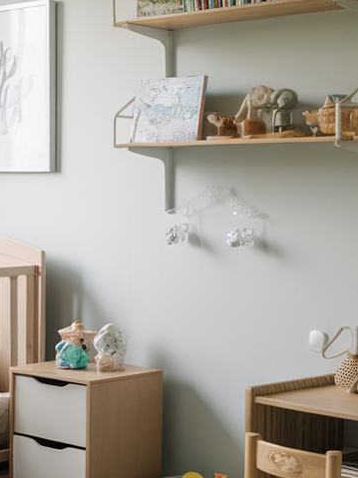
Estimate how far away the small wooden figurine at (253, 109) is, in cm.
329.1
